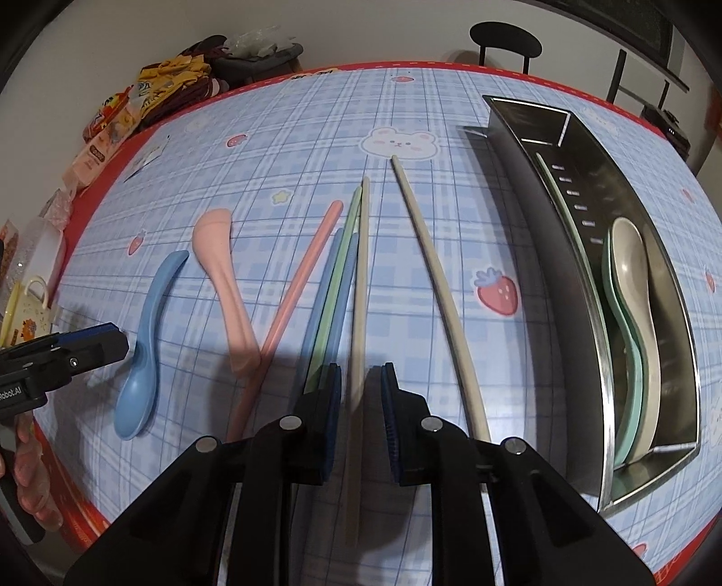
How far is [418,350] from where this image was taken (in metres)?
0.135

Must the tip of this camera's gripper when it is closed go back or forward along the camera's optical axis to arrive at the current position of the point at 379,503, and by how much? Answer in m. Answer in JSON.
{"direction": "back", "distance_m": 0.024}

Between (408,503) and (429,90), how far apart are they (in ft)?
1.259

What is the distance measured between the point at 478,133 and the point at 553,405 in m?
0.229

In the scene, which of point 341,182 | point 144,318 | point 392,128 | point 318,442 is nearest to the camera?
point 318,442

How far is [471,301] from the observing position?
142 mm

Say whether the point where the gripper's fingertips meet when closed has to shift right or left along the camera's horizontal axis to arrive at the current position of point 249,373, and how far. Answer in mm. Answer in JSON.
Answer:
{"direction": "left", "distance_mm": 61}

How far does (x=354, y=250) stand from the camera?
0.166 m

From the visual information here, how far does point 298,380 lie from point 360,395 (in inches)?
1.31

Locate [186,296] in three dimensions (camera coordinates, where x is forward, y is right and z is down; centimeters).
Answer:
(17.4, -12.6, -0.2)

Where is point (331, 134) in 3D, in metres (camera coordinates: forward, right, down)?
(0.230, -0.026, -0.158)

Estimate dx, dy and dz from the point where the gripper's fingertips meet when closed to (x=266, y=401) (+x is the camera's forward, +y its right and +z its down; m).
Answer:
(0.006, -0.051, 0.018)

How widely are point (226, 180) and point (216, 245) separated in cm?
10.0

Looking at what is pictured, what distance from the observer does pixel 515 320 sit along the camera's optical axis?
13.3 centimetres

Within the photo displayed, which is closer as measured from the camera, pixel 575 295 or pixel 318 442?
pixel 318 442

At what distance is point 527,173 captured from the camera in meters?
0.137

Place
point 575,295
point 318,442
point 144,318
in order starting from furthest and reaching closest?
point 144,318 > point 575,295 > point 318,442

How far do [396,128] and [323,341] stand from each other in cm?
20.3

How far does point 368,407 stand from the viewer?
12.7 cm

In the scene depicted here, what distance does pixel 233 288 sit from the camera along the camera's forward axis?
0.163m

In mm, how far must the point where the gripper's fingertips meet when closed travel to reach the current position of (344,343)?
21

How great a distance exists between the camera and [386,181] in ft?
0.622

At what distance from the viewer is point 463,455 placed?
6.4 cm

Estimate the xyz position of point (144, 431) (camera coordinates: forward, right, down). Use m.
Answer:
(0.134, -0.151, 0.092)

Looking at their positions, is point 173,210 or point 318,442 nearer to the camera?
point 318,442
